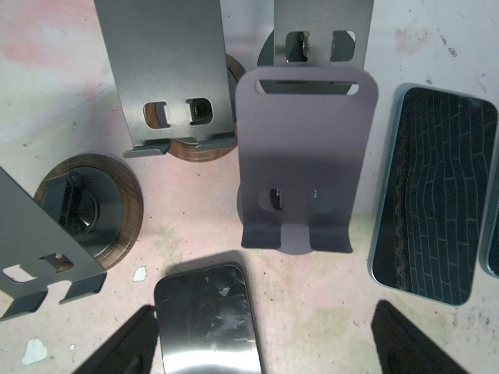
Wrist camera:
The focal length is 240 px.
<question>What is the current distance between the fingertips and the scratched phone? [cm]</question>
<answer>11.5 cm.</answer>
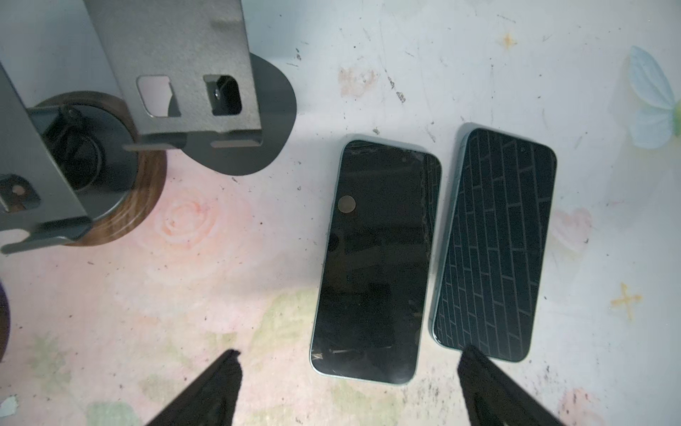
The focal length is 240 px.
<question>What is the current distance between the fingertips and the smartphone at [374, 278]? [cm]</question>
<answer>7.0 cm.</answer>
